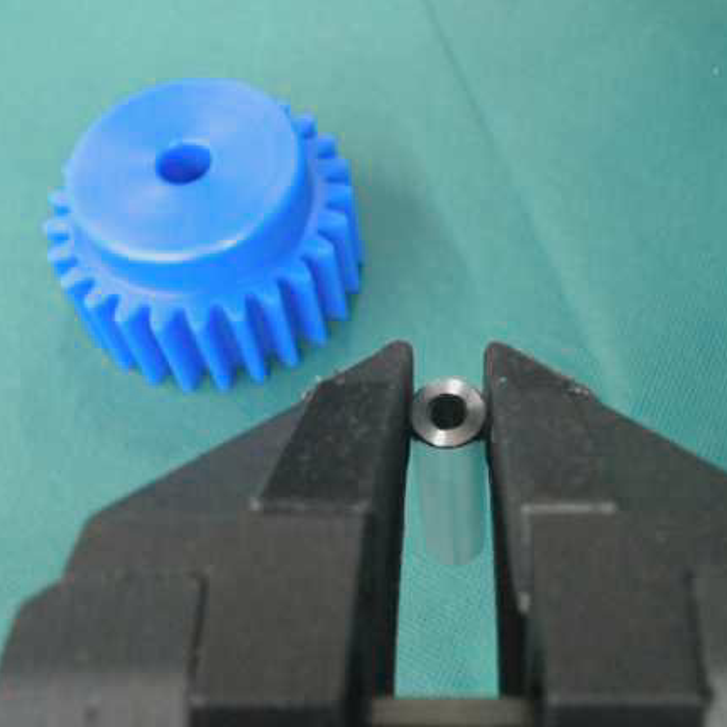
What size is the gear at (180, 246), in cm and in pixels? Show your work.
Actual size ≈ 7.7 cm
Edges: (73, 300), (345, 164)
Size in the image = √((345 - 73)² + (300 - 164)²) = 304 px
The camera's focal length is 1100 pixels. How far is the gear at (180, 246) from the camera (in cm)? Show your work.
Depth = focal length × actual size / size in the image = 1100 × 7.7 / 304 = 27.9 cm
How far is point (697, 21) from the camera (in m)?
0.35
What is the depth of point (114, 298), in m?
0.27
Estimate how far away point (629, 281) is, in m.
0.30
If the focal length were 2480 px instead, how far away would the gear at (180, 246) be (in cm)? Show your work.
Depth = focal length × actual size / size in the image = 2480 × 7.7 / 304 = 62.8 cm
